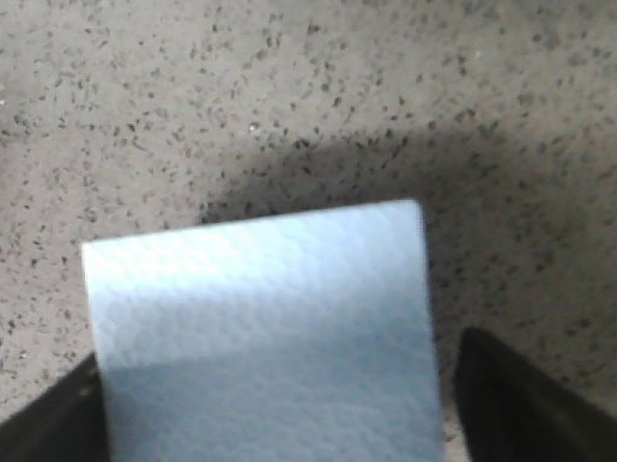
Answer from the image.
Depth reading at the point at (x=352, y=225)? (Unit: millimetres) 96 mm
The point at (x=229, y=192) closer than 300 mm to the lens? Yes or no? yes
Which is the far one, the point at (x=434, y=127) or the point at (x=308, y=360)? the point at (x=434, y=127)
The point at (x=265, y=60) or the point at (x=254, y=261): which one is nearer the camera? the point at (x=254, y=261)
